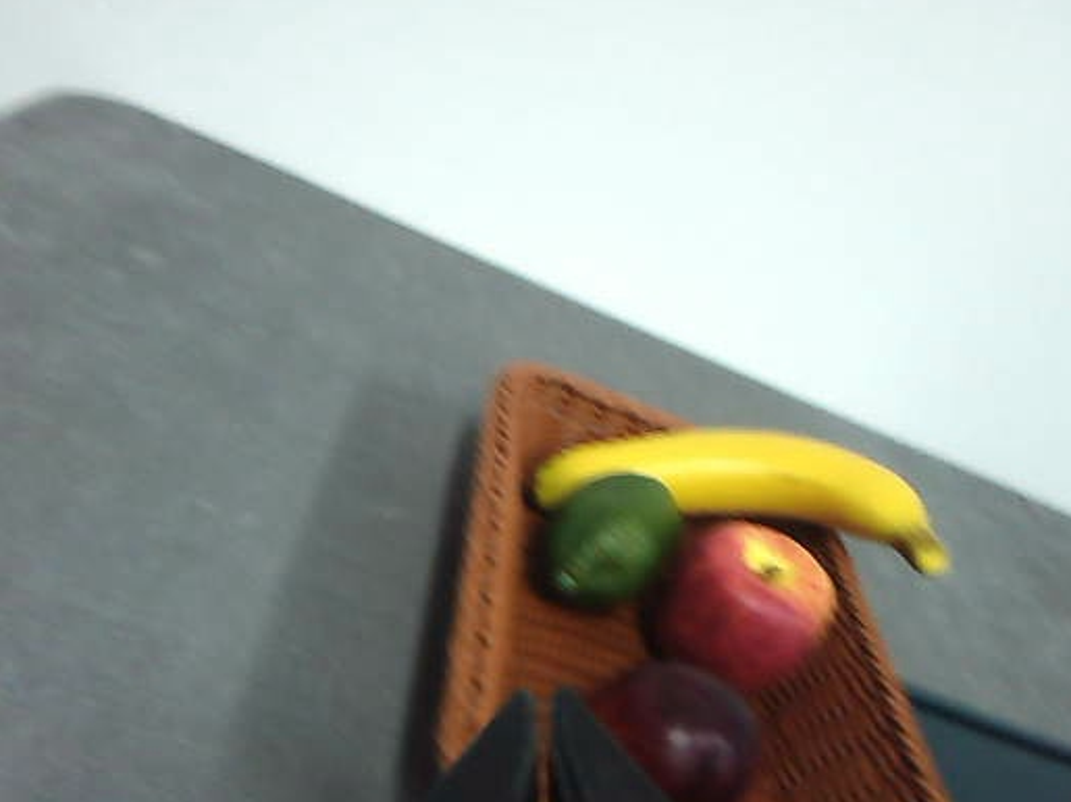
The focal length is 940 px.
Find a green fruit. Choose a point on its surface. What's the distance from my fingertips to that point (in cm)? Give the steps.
Where the fingertips would meet: pixel (551, 718), depth: about 12.3 cm
Green fruit: pixel (614, 532), depth: about 40.0 cm
Ahead = object depth - fingertip depth = 40.0 - 12.3 = 27.7 cm
Right of the fingertips: about 2.9 cm
Down from the fingertips: about -1.2 cm
Distance = sqrt(ahead^2 + right^2 + down^2) = sqrt(27.7^2 + 2.9^2 + (-1.2)^2) = 27.9 cm
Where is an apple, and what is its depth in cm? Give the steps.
Position in the image: (747, 603)
Opposite edges: (672, 569), (820, 640)
Size in pixels = sqrt((820 - 672)^2 + (640 - 569)^2) = 164 px
True size: about 6.7 cm
Depth = focal length * true size / size in pixels = 940 * 6.7 / 164 = 38.4 cm
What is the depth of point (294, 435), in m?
0.456
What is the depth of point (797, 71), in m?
0.665
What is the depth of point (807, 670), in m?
0.431
